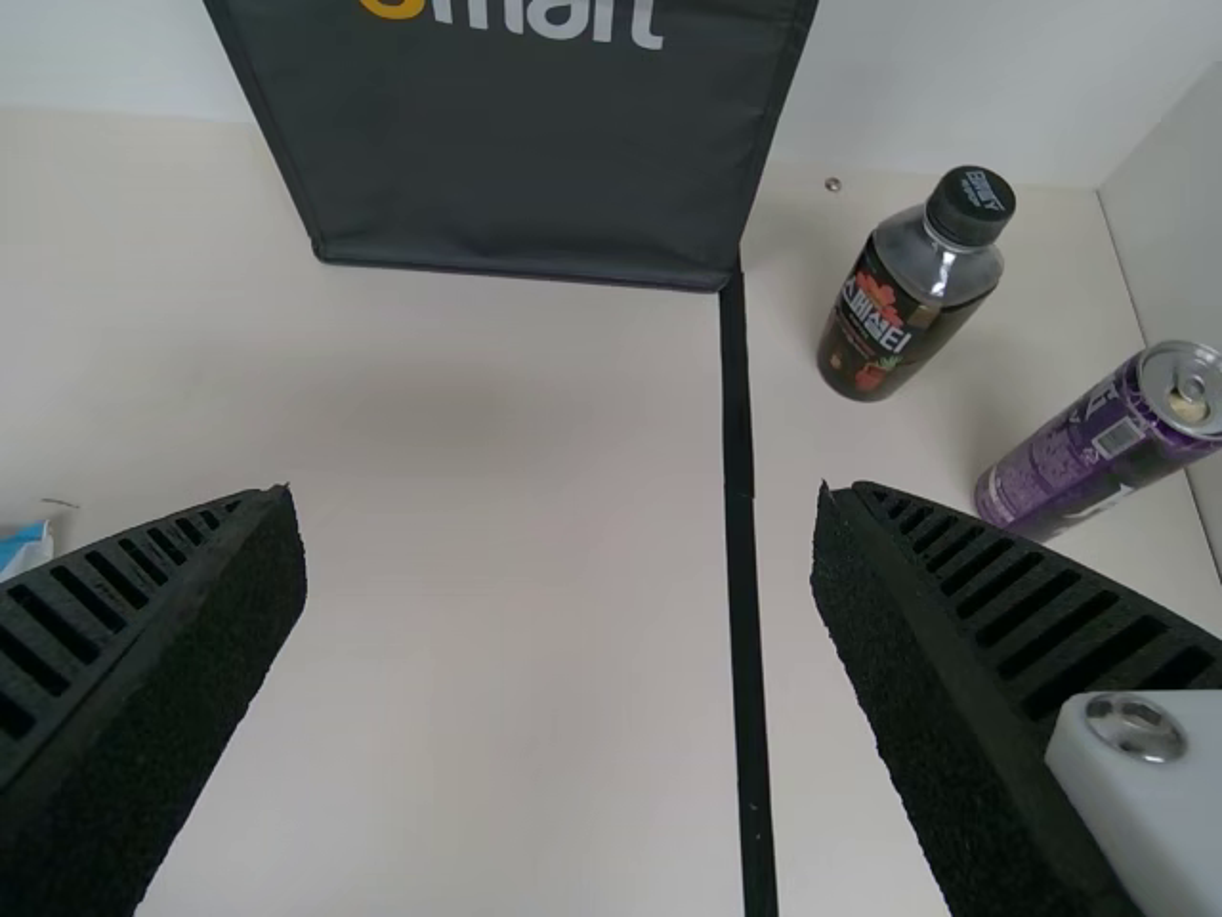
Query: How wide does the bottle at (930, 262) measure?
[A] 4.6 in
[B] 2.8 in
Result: [B]
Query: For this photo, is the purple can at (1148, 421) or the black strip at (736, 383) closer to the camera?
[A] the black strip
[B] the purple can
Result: [B]
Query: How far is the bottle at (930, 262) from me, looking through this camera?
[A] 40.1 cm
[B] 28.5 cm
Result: [A]
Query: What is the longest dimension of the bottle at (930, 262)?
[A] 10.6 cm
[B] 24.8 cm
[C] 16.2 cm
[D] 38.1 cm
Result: [C]
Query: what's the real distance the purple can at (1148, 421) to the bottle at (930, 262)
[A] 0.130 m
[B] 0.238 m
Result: [A]
